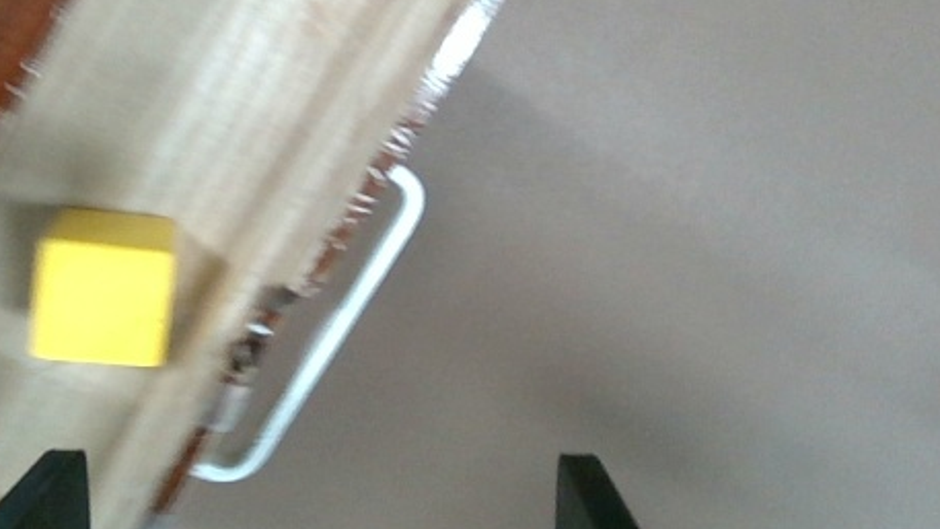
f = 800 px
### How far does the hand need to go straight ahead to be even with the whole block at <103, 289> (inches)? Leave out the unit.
6.4

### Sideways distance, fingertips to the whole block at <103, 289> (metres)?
left: 0.100

